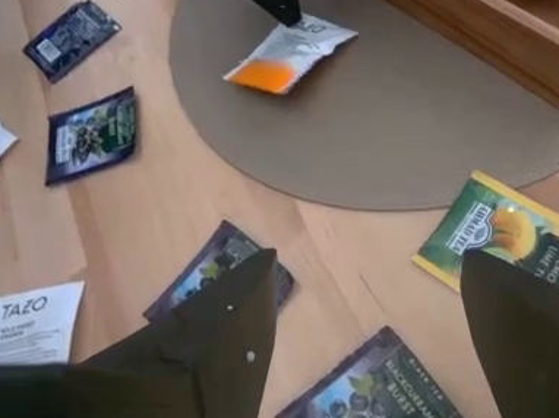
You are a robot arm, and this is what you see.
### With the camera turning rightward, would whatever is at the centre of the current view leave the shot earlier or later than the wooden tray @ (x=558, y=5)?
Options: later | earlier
earlier

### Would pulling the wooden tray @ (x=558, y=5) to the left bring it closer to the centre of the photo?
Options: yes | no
yes

